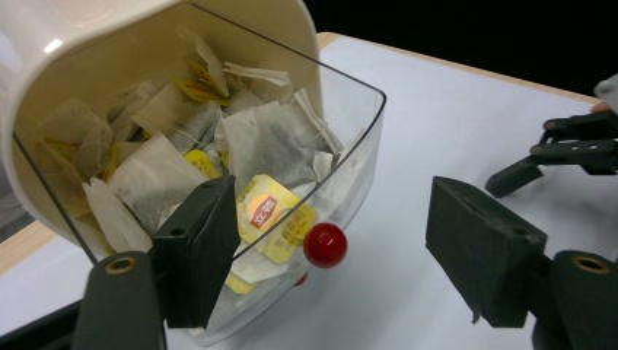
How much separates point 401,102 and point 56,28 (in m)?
0.35

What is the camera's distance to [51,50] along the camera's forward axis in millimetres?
77

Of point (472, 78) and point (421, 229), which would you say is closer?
point (421, 229)

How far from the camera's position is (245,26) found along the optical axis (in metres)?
0.17

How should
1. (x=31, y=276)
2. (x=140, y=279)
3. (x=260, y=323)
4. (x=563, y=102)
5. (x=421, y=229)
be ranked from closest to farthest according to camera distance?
(x=140, y=279) → (x=260, y=323) → (x=421, y=229) → (x=31, y=276) → (x=563, y=102)

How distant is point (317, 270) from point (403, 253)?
7.1 cm

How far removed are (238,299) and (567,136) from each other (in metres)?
0.26

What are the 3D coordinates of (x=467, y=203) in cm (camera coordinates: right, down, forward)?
(4.1, 0.7, 8.3)

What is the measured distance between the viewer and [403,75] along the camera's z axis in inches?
16.44

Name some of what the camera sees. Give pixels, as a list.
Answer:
- small red knob [324,245]
- yellow tag [273,216]

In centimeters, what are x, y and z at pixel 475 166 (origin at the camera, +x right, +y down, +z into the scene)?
(16.0, -0.8, 30.3)

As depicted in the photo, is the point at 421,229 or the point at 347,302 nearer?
the point at 347,302

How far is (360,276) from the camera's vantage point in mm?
247

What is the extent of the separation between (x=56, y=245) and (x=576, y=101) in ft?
1.84

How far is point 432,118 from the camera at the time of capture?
35.6 cm

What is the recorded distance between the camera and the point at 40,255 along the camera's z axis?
11.90 inches

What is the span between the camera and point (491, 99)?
1.193ft

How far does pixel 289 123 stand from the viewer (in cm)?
17.8
